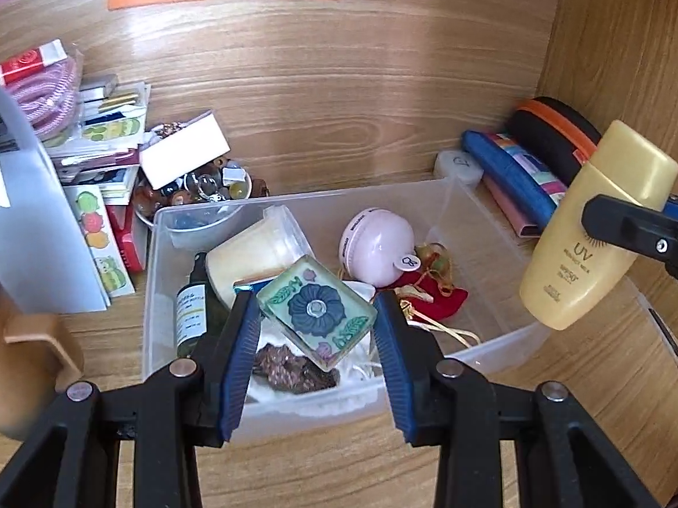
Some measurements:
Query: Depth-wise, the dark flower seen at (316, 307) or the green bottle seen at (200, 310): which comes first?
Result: The dark flower.
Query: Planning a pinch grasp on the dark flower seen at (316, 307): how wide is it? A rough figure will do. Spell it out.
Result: Two centimetres.
